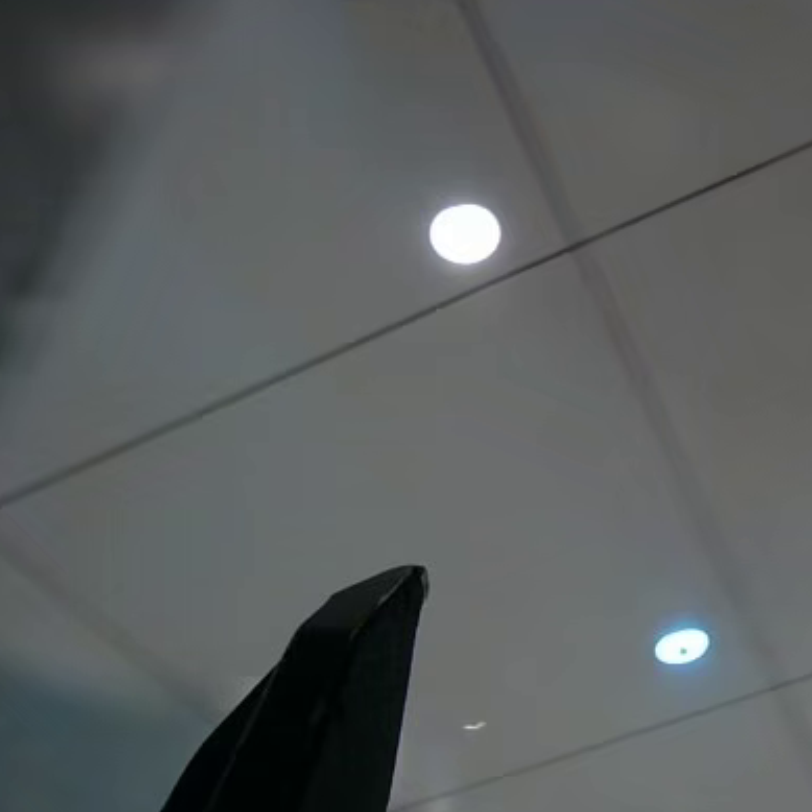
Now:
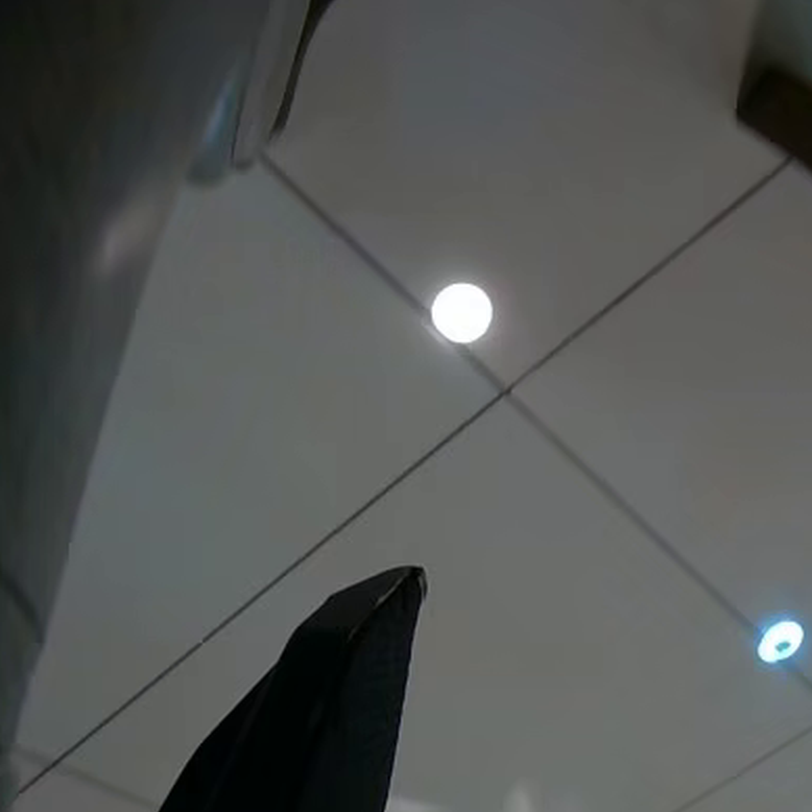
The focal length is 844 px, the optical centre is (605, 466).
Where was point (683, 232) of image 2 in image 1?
out of view
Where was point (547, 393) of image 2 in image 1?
[671, 232]
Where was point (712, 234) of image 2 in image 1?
out of view
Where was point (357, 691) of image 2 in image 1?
on the gripper
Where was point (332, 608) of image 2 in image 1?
on the gripper
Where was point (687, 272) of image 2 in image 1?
out of view
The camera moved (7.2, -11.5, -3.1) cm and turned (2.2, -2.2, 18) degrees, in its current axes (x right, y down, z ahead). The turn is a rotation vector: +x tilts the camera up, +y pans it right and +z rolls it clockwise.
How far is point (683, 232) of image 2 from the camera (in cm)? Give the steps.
Same point in image 1: out of view, so can't triangulate
Depth by eye ≈ 66.5 cm
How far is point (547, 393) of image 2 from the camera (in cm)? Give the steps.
Same point in image 1: (671, 232)
Lens distortion: small
With the camera's turn undone = (671, 232) rotated by (-2.2, 2.2, -18) degrees = (632, 252)
Disparity in y = 252 − 393 = -141 px
Pixels from centre = 252 − 466 = -214 px
Depth = (focal length × move down − pixels from centre × move ahead) ÷ disparity = (844 × (-11.5) − (-214) × (-3.1)) ÷ (-141) = (-9706 − 663.4) ÷ (-141) = -10369.4 ÷ (-141) = 73.5 cm
